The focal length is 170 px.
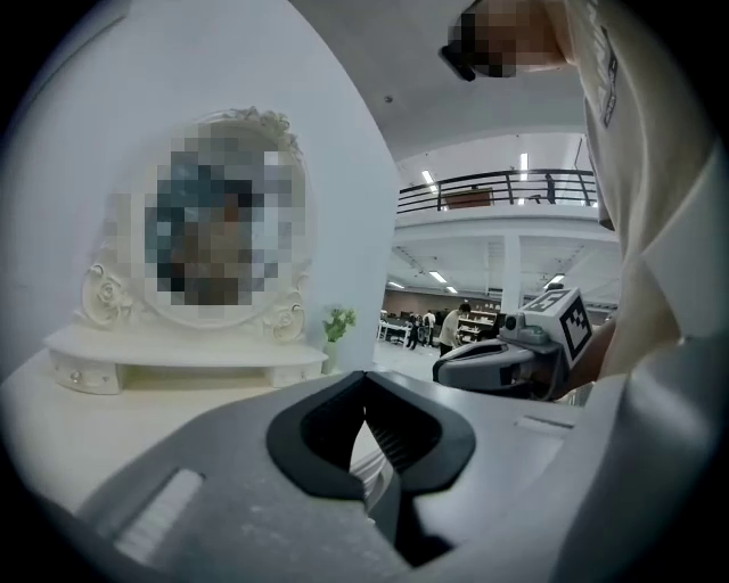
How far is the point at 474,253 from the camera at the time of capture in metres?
3.309

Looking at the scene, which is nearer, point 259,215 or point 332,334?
point 259,215

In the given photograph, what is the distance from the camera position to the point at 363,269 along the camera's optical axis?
0.908m

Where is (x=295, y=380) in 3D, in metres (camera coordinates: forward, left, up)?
(0.464, 0.208, -0.281)

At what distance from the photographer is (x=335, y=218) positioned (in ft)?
2.302

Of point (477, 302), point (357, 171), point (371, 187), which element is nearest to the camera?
point (357, 171)

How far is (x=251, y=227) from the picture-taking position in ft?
1.531

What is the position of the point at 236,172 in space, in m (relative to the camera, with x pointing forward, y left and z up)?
(0.397, 0.395, 0.360)

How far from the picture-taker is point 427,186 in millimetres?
3259

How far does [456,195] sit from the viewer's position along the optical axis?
2916 mm

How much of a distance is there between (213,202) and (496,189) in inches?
156.94

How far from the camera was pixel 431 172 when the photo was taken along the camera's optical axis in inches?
145.14

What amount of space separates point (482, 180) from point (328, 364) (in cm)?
406.5

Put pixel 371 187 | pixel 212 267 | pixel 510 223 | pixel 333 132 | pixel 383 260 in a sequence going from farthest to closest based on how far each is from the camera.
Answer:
pixel 510 223, pixel 383 260, pixel 371 187, pixel 333 132, pixel 212 267

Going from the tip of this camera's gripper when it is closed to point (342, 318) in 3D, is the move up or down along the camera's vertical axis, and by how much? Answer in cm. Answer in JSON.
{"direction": "down", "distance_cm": 6.0}

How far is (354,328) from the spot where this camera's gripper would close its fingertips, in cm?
79.5

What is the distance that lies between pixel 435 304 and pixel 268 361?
5.568 meters

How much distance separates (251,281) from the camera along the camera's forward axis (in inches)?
18.66

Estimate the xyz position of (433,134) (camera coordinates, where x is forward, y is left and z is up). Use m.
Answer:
(2.768, -1.469, 3.270)

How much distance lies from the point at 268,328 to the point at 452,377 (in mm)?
544

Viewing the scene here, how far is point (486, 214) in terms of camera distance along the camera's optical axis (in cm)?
230.7

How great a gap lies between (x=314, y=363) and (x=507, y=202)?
3.726 m

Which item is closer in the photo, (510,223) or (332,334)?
(332,334)

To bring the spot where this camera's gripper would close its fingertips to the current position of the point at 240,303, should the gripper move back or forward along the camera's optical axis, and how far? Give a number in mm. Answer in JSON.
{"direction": "forward", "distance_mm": 333}

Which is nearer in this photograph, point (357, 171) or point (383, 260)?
point (357, 171)

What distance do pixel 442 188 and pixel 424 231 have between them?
1.187 metres

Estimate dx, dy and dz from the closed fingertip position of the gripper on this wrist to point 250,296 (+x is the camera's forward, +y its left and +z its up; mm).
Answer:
(352, 351, 29)
